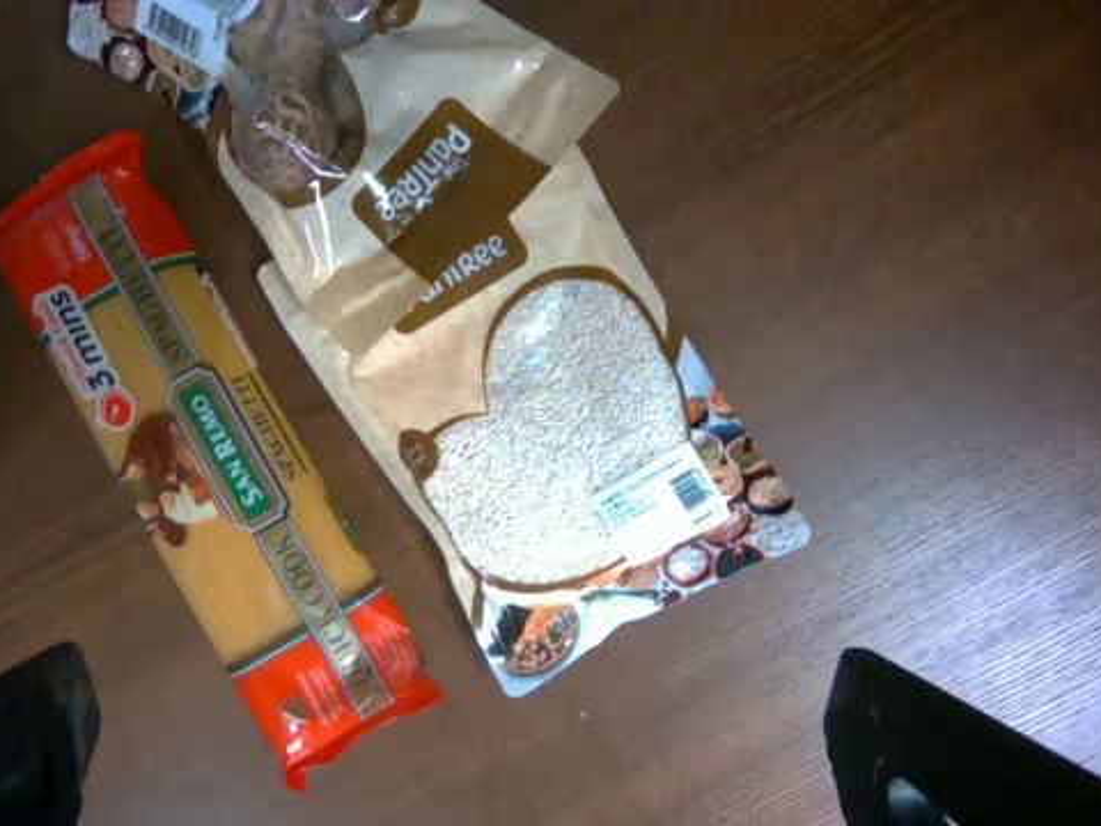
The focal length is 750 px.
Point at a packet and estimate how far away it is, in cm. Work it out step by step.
Pixel: (86, 242)
Opposite edges: (44, 178), (373, 727)
Size in pixels = √((373 − 44)² + (727 − 178)²) = 640 px
Physical size ≈ 29.8 cm
Depth = focal length × physical size ÷ size in pixels = 750 × 29.8 ÷ 640 = 34.9 cm
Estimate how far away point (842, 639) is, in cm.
33.9
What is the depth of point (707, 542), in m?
0.33
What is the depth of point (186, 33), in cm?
32.6
